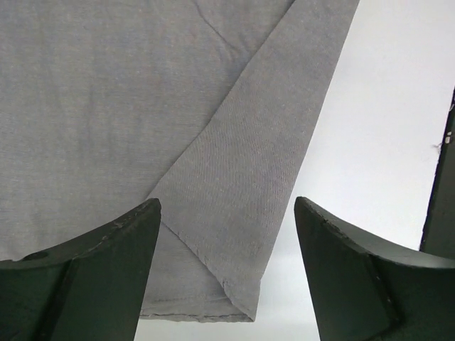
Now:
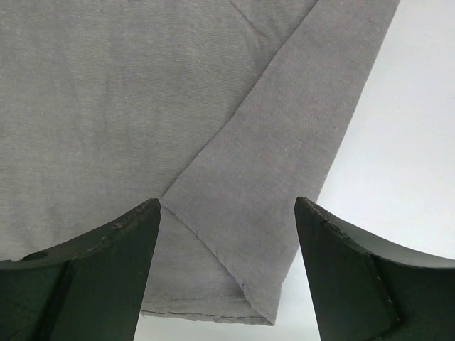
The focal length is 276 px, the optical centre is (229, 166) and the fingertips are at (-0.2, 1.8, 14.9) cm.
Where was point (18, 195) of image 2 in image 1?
[3, 202]
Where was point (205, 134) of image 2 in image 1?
[184, 140]
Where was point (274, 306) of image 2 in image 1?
[254, 302]
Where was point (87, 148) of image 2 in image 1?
[71, 155]
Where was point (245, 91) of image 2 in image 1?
[220, 100]
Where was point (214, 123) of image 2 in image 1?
[192, 129]
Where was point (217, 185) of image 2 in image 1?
[197, 188]
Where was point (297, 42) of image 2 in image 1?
[264, 55]
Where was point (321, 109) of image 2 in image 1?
[289, 115]
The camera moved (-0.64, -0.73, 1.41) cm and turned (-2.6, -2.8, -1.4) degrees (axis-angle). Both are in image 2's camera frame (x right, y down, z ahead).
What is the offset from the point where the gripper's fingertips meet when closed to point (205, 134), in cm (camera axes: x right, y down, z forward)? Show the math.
Match in image 1: (184, 140)
Lens distortion: small
With the camera's turn undone = (184, 140) rotated by (2.6, 2.8, 1.4) degrees = (198, 127)
Disparity in x = 198 - 205 = -7 px, too small to triangulate
Depth by eye ~ 18.7 cm
Right of the camera = (x - centre x) * depth / focal length = (205 - 229) * 18.7 / 276 = -1.6 cm
Down from the camera = (y - centre y) * depth / focal length = (134 - 166) * 18.7 / 276 = -2.2 cm
From the fingertips = (right, down, depth) - fingertips = (-1.6, -2.2, 18.7) - (-0.2, 1.8, 14.9) = (-1.4, -4.0, 3.8) cm
If I closed now, would that point be between the fingertips? no
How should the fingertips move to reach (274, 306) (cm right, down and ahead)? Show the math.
Match in image 1: (254, 302)
Lens distortion: small
With the camera's turn undone = (254, 302) rotated by (2.6, 2.8, 1.4) degrees = (264, 288)
Disparity in y = 288 - 306 = -18 px
Pixels from centre = 288 - 166 = 122 px
Depth = (focal length * move down - pixels from centre * move ahead) / disparity = (276 * (-0.73) - 122 * 1.41) / (-18) = (-201.48 - 172.02) / (-18) = -373.5 / (-18) = 20.8 cm
Right of the camera ~ 3.5 cm
Down from the camera ~ 10.8 cm
From the fingertips = (right, down, depth) - fingertips = (3.5, 10.8, 20.8) - (-0.2, 1.8, 14.9) = (3.7, 9.0, 5.9) cm
If I closed now, would that point be between the fingertips? no
